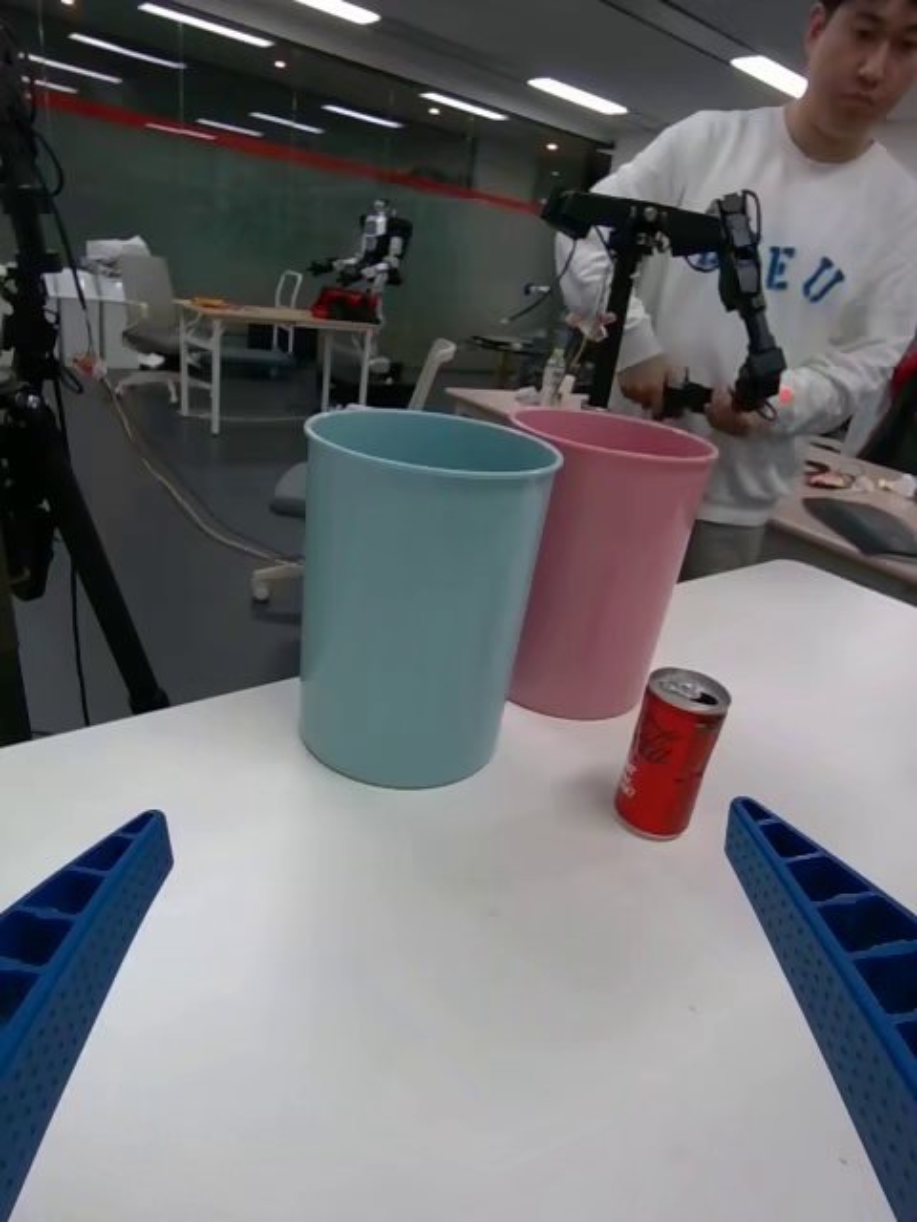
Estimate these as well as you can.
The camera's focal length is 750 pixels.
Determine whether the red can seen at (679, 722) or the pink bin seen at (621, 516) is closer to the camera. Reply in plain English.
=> The red can seen at (679, 722) and the pink bin seen at (621, 516) differ in depth, and the closer of them is the red can.
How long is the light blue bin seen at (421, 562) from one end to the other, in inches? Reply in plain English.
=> The span of the light blue bin seen at (421, 562) along its longest direction is 10in.
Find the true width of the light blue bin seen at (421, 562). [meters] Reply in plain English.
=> The real-world width of the light blue bin seen at (421, 562) is close to 0.13m.
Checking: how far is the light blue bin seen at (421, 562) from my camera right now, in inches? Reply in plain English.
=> Along the camera's viewing axis, the light blue bin seen at (421, 562) is 15in out.
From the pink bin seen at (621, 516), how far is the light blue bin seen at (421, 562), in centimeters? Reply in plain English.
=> From the pink bin seen at (621, 516) to the light blue bin seen at (421, 562) it is 17cm.
